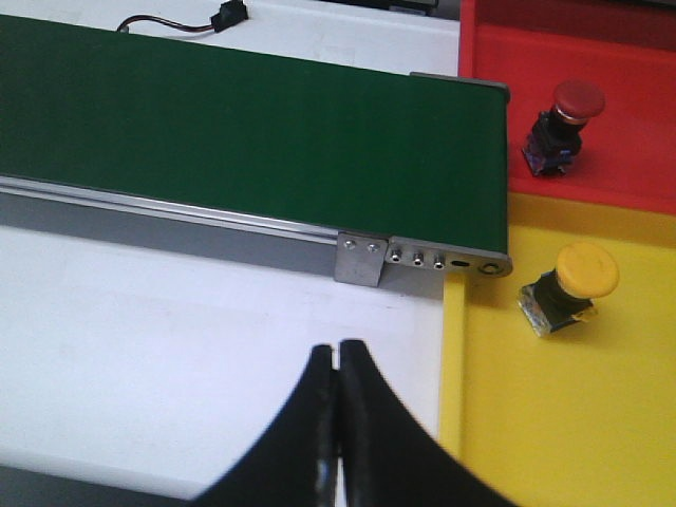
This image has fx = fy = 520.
The red tray at pixel [529, 44] is the goal; which way does the yellow button at pixel [587, 271] move relative to the camera: farther or closer?
A) farther
B) closer
A
Does the yellow button at pixel [587, 271] measure narrower than 2cm?
A) No
B) Yes
A
Toward the red tray at pixel [529, 44]: does the yellow tray at pixel [562, 417] go closer to the camera or farther from the camera?
A) closer
B) farther
B
Select right or left: which way should the yellow tray at pixel [562, 417] move to be centred horizontally in this photo?
A) left
B) right
A
Relative to where the yellow tray at pixel [562, 417] is in the frame, is the red tray at pixel [529, 44] up or down?
A) up
B) down
A
